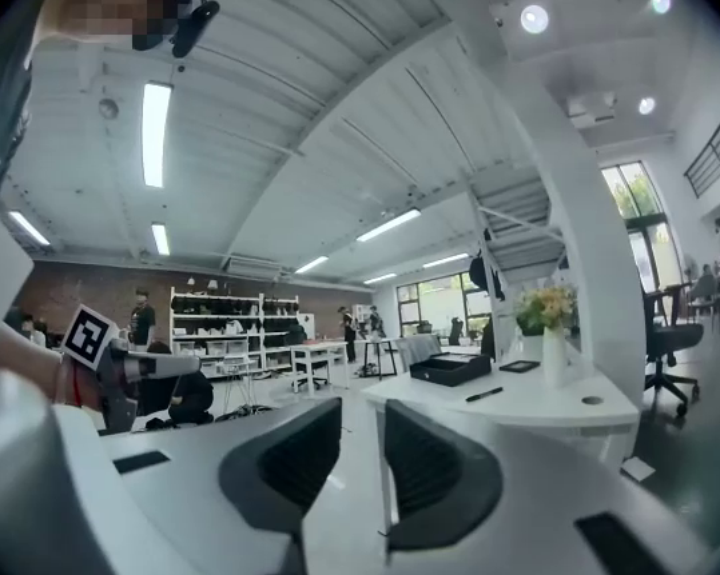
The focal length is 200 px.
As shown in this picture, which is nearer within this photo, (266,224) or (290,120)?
(290,120)

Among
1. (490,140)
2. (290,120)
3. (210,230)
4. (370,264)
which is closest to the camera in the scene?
(290,120)

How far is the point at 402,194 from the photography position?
9.669 ft

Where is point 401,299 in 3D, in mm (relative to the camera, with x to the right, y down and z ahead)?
(1126, 324, 5371)

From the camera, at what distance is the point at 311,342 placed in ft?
10.965

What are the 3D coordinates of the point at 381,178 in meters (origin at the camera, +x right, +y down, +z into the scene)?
(0.288, -1.515, 2.597)

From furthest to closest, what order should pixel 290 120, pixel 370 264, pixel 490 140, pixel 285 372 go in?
pixel 370 264 → pixel 285 372 → pixel 490 140 → pixel 290 120

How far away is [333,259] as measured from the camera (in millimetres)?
5286

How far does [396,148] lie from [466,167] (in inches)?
41.40

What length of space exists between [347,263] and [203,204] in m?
3.713

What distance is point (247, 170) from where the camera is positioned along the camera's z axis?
2144 millimetres

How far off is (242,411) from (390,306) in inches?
171.84

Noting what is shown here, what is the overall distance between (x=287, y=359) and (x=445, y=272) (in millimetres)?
4696

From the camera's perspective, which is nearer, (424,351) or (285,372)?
(424,351)

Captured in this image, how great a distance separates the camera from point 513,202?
135.2 cm

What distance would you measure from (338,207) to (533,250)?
9.079ft

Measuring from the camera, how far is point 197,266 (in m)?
4.349

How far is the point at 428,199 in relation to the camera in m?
2.948

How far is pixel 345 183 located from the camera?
2666 mm

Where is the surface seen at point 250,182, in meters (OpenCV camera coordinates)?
(-1.450, -1.415, 2.347)

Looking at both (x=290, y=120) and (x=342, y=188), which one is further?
(x=342, y=188)

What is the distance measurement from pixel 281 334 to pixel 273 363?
30.09 inches

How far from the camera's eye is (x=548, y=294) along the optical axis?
1.464ft
